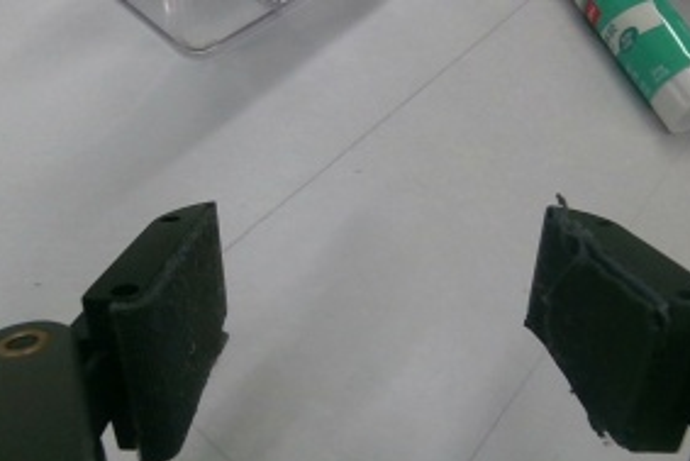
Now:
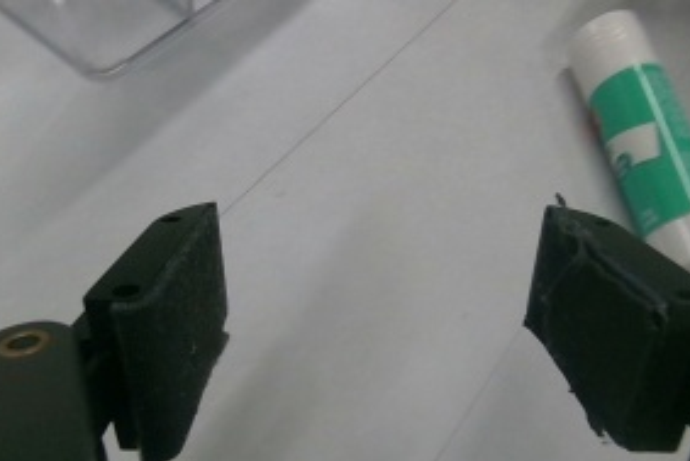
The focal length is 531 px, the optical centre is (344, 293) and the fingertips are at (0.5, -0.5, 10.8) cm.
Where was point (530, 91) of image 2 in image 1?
[585, 91]
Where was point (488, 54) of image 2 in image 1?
[547, 58]
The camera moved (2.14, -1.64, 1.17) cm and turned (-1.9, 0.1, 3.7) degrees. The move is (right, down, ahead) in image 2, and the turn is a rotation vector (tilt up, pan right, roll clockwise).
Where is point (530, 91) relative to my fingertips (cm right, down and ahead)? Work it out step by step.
In image 1: (585, 91)
Lens distortion: small
With the camera's turn undone = (585, 91) rotated by (1.9, -0.1, -3.7) degrees = (573, 55)
Disparity in x = 573 - 530 = 43 px
Pixels from centre = 573 - 344 = 229 px
Depth = (focal length * move right - pixels from centre * move ahead) / disparity = (531 * 2.14 - 229 * 1.17) / 43 = (1136.34 - 267.93) / 43 = 868.41 / 43 = 20.2 cm
Right of the camera = (x - centre x) * depth / focal length = (530 - 344) * 20.2 / 531 = 7.1 cm
Down from the camera = (y - centre y) * depth / focal length = (91 - 293) * 20.2 / 531 = -7.7 cm
Offset = (right, down, depth) - fingertips = (7.1, -7.7, 20.2) - (0.5, -0.5, 10.8) = (6.6, -7.2, 9.4) cm
Would the fingertips close on that exact spot? no
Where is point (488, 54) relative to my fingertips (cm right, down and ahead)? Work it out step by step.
In image 1: (547, 58)
Lens distortion: small
With the camera's turn undone = (547, 58) rotated by (1.9, -0.1, -3.7) degrees = (533, 24)
Disparity in x = 533 - 488 = 45 px
Pixels from centre = 533 - 344 = 189 px
Depth = (focal length * move right - pixels from centre * move ahead) / disparity = (531 * 2.14 - 189 * 1.17) / 45 = (1136.34 - 221.13) / 45 = 915.21 / 45 = 20.3 cm
Right of the camera = (x - centre x) * depth / focal length = (488 - 344) * 20.3 / 531 = 5.5 cm
Down from the camera = (y - centre y) * depth / focal length = (54 - 293) * 20.3 / 531 = -9.1 cm
Offset = (right, down, depth) - fingertips = (5.5, -9.1, 20.3) - (0.5, -0.5, 10.8) = (5.0, -8.6, 9.5) cm
Would the fingertips close on that exact spot? no
